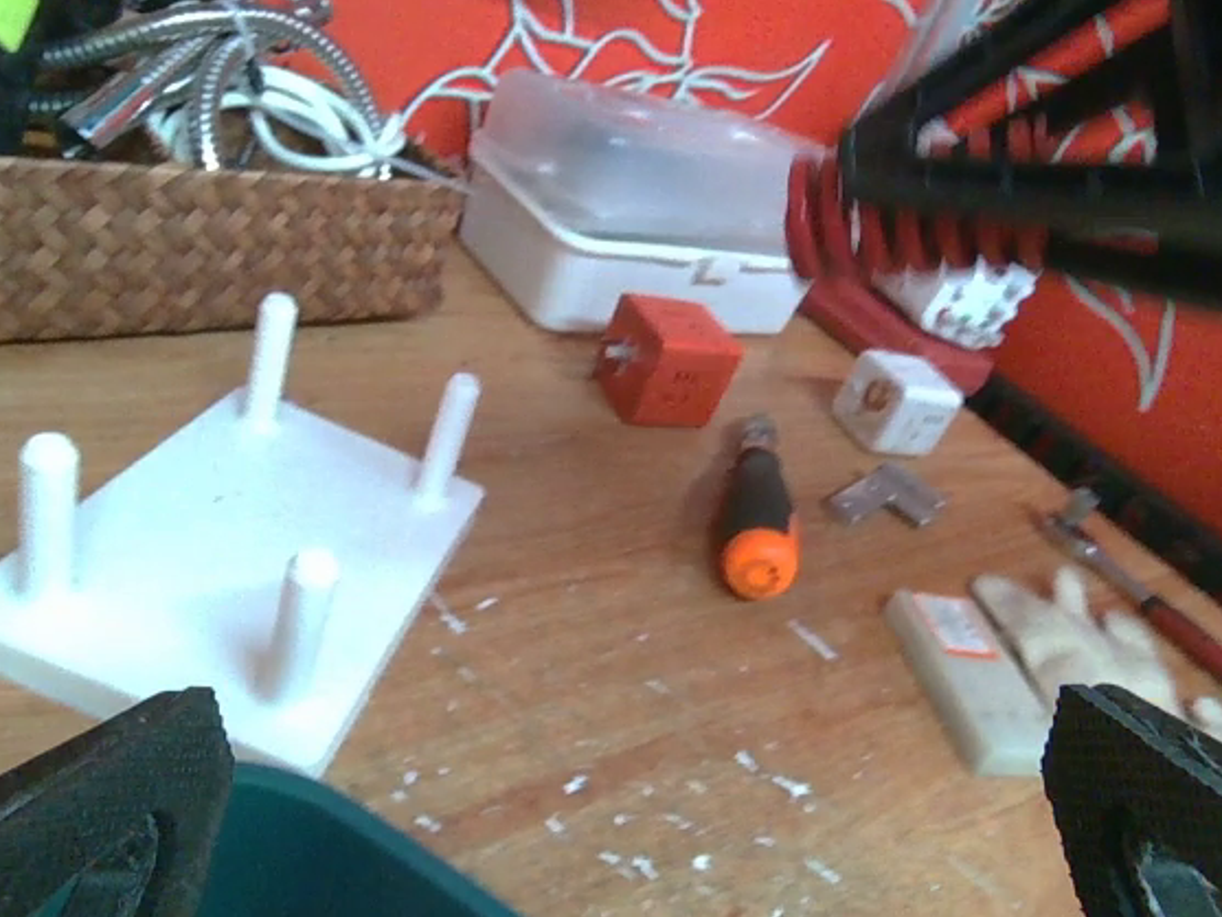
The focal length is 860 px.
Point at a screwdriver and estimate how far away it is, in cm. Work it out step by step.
Pixel: (757, 527)
Edge pixels: (722, 507), (793, 507)
Span in pixels = 793 - 722 = 71 px
Real span: about 3.4 cm
Depth = focal length * real span / span in pixels = 860 * 3.4 / 71 = 41.2 cm
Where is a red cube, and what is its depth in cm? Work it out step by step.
Pixel: (670, 360)
Edge pixels: (600, 354), (733, 372)
Span in pixels = sqrt((733 - 600)^2 + (372 - 354)^2) = 134 px
Real span: about 8.0 cm
Depth = focal length * real span / span in pixels = 860 * 8.0 / 134 = 51.3 cm
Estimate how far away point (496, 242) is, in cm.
59.1
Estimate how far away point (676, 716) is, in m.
0.34
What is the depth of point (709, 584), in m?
0.41
